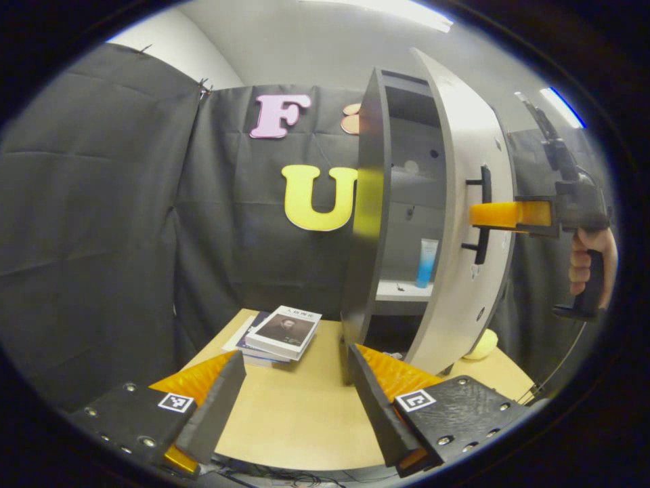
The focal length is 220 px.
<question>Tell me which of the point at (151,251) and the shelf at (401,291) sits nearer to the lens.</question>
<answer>The shelf at (401,291).</answer>
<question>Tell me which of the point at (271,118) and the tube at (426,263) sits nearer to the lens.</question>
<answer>The tube at (426,263).</answer>
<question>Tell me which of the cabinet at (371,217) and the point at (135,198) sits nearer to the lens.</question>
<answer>The cabinet at (371,217).</answer>
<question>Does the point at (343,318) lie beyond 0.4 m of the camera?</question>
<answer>Yep.</answer>
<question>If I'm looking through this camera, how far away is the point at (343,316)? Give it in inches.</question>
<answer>27.9 in.</answer>
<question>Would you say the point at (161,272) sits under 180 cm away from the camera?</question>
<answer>Yep.</answer>
